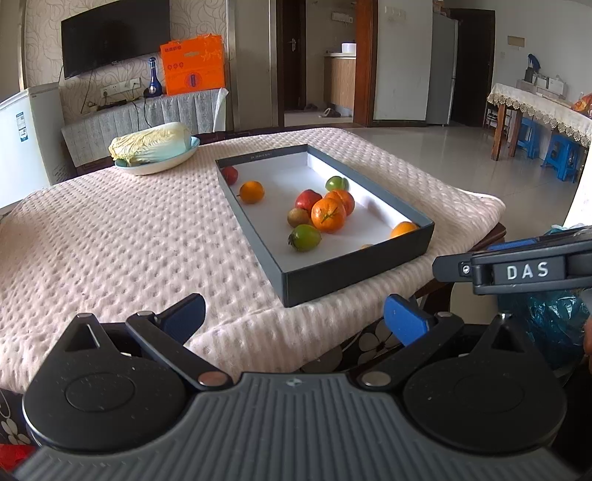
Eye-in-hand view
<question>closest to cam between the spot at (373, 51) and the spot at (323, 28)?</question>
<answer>The spot at (373, 51) is closest.</answer>
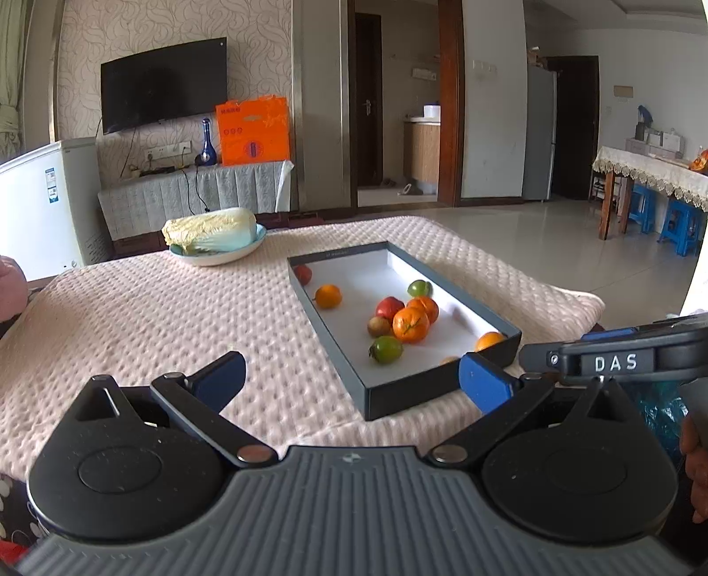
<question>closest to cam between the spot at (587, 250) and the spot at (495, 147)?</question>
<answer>The spot at (587, 250) is closest.</answer>
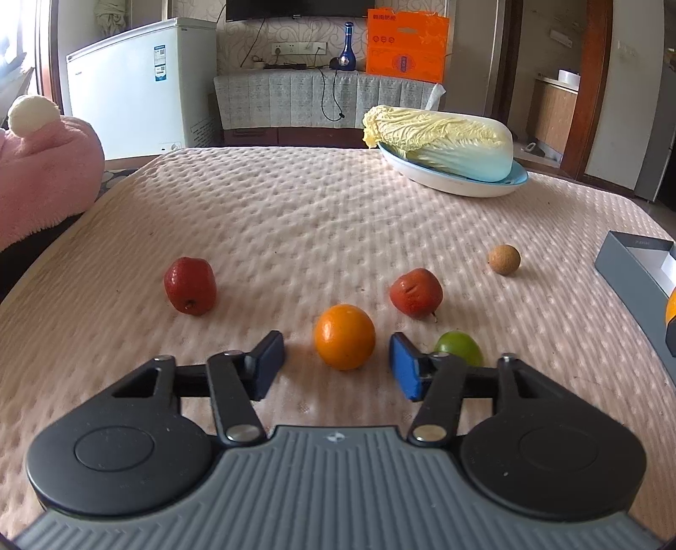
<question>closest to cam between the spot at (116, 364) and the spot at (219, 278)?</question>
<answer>The spot at (116, 364) is closest.</answer>
